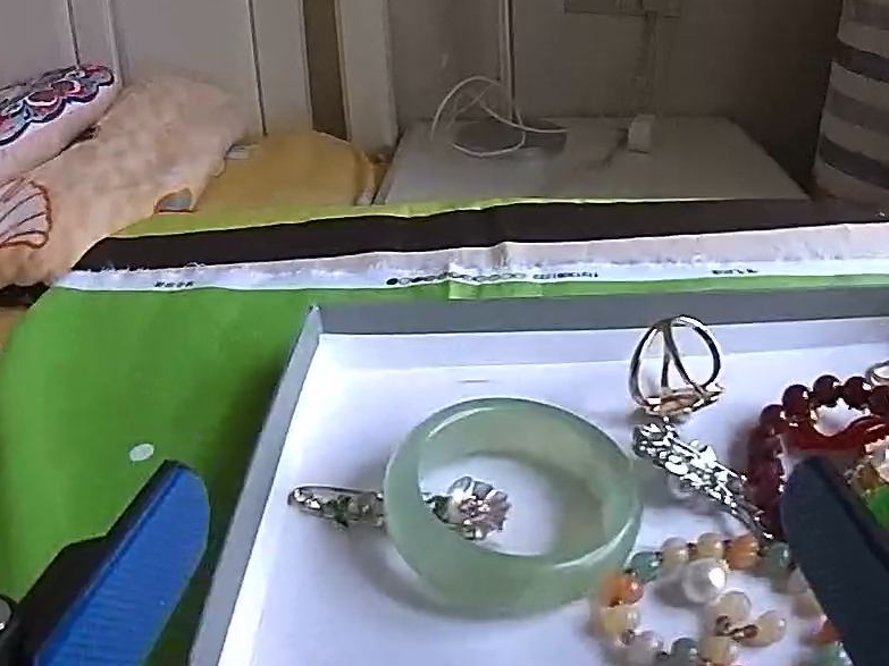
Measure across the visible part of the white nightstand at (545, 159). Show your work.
True span ≈ 51.9 cm
Endpoints: (391, 161), (769, 157)
Span in the image = √((769 - 391)² + (161 - 157)²) = 378 px
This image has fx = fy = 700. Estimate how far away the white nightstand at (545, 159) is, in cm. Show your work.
Depth = focal length × true span / span in the image = 700 × 51.9 / 378 = 96.1 cm
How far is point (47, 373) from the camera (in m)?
0.28
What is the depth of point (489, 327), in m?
0.28
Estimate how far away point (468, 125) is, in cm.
100.2
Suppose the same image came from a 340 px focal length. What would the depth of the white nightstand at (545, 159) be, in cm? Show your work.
Depth = focal length × true span / span in the image = 340 × 51.9 / 378 = 46.7 cm
